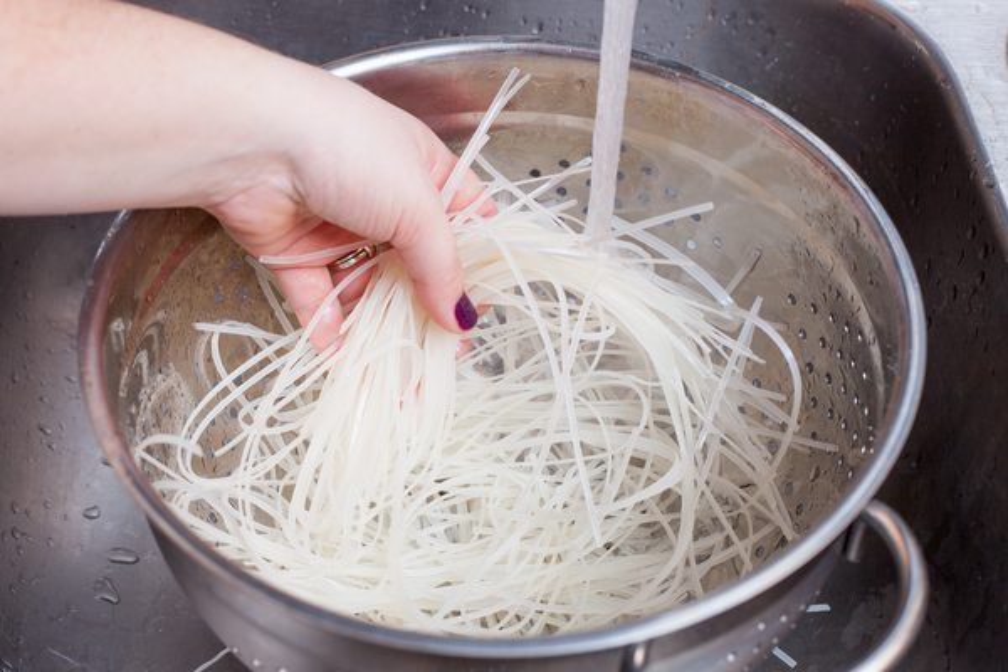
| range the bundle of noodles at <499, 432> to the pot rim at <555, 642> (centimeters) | 20.7 |
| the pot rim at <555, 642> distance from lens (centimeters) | 54.2 |
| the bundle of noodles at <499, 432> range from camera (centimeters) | 74.2 |
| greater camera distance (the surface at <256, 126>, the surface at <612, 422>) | surface at <612, 422> |
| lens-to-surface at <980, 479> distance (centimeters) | 74.1 |
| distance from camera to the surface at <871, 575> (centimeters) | 77.4 |
